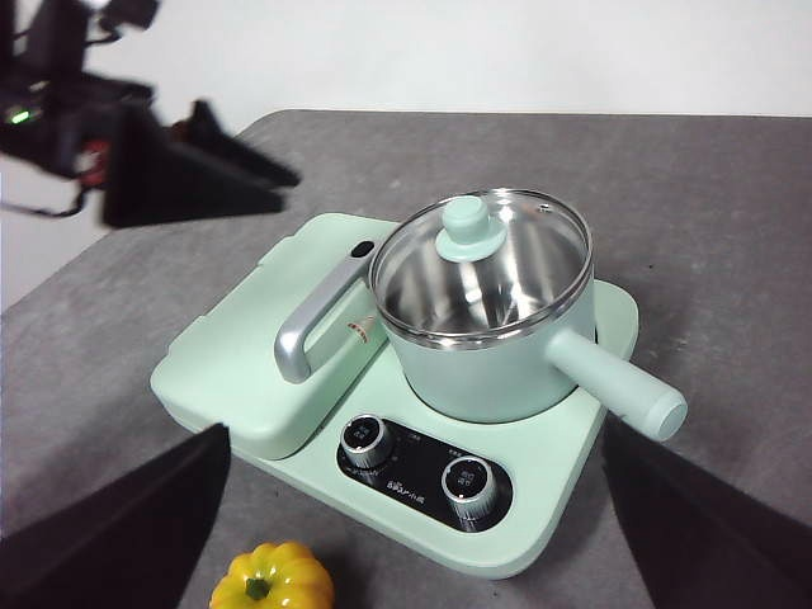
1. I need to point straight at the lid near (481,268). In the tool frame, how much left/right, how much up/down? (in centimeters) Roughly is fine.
Right by 4 cm / down by 5 cm
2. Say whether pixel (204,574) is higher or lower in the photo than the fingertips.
Lower
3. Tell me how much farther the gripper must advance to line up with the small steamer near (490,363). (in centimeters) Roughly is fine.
21 cm
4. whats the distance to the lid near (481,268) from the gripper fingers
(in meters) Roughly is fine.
0.28 m
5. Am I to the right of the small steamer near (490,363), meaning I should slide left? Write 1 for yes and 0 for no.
0
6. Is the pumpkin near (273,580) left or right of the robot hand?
Left
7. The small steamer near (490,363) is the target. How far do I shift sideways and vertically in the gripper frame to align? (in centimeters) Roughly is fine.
Right by 5 cm / down by 9 cm
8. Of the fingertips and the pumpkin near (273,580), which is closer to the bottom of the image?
The pumpkin near (273,580)
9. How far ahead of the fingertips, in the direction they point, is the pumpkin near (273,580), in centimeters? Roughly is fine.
17 cm
